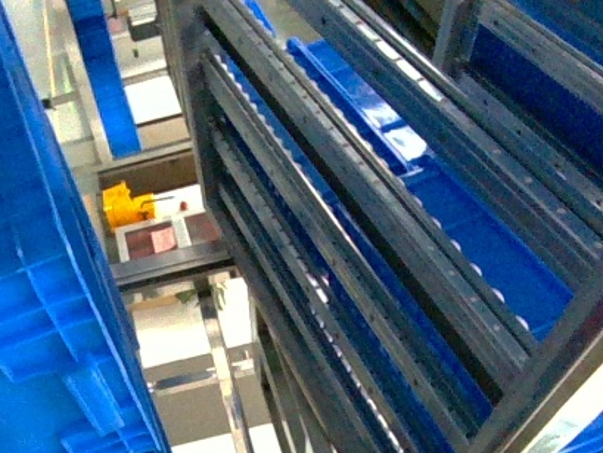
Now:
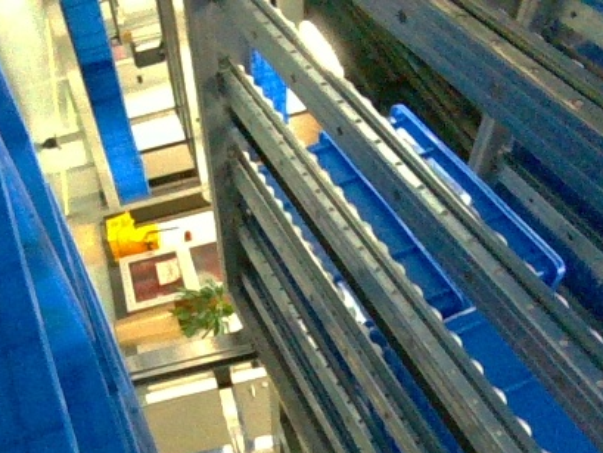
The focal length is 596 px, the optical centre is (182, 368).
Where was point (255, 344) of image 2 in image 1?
[231, 249]
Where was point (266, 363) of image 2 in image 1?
[240, 267]
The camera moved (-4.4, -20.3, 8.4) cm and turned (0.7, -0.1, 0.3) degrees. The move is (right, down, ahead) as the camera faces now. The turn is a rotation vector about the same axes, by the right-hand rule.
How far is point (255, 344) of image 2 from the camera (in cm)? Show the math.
Same point in image 1: (231, 249)
Lens distortion: small
With the camera's turn undone = (231, 249) rotated by (-0.7, 0.1, -0.3) degrees = (231, 256)
Shift in y = 256 - 344 = -88 px
Pixels from centre = 256 - 368 = -112 px
Depth = (focal length × move down - pixels from centre × move ahead) / shift = (596 × (-20.3) - (-112) × 8.4) / (-88) = (-12098.8 - (-940.8)) / (-88) = -11158 / (-88) = 126.8 cm
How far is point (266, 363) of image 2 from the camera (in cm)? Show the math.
Same point in image 1: (240, 267)
Lens distortion: small
With the camera's turn undone = (240, 267) rotated by (-0.7, 0.1, -0.3) degrees = (240, 274)
Shift in y = 274 - 363 = -89 px
Pixels from centre = 274 - 368 = -94 px
Depth = (focal length × move down - pixels from centre × move ahead) / shift = (596 × (-20.3) - (-94) × 8.4) / (-89) = (-12098.8 - (-789.6)) / (-89) = -11309.2 / (-89) = 127.1 cm
